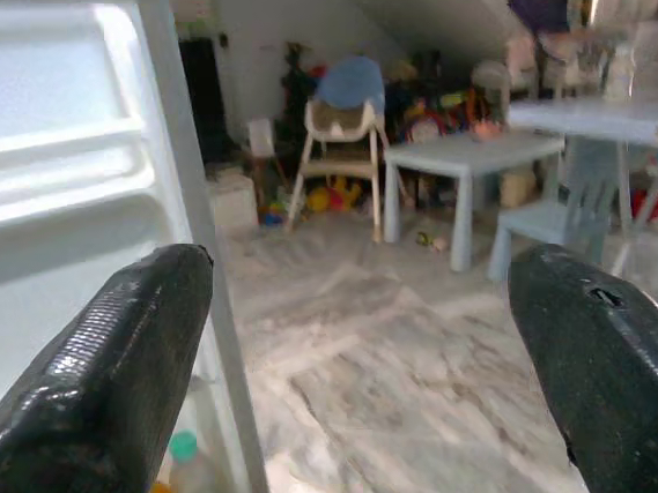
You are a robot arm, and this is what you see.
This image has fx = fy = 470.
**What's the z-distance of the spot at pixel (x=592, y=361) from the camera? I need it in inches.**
roughly 2.8 inches

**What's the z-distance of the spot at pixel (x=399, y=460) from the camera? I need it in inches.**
roughly 43.3 inches

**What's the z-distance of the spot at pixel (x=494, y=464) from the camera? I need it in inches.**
roughly 42.2 inches

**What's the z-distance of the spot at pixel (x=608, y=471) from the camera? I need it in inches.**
roughly 2.8 inches

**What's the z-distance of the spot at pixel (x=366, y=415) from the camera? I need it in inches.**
roughly 48.3 inches

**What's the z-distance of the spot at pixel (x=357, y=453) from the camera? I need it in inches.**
roughly 44.3 inches

